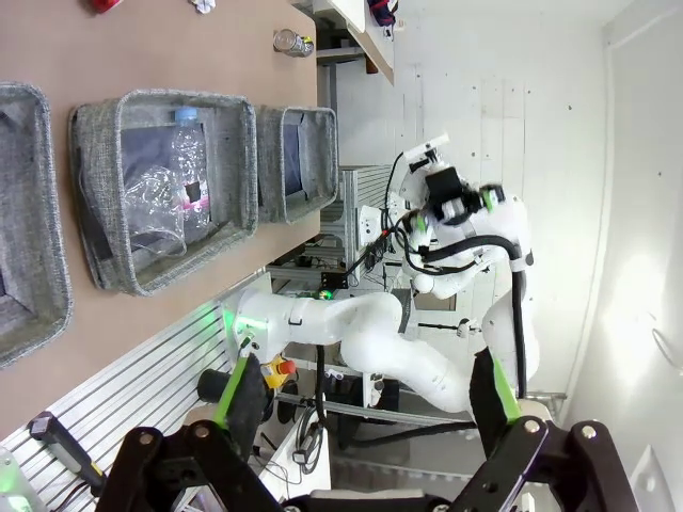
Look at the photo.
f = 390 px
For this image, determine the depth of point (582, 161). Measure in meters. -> 2.993
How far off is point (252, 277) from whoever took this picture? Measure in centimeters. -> 102.1
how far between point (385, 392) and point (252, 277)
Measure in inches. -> 79.8
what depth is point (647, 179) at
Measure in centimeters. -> 215.5
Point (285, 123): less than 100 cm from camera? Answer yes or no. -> yes
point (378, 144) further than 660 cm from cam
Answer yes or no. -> no
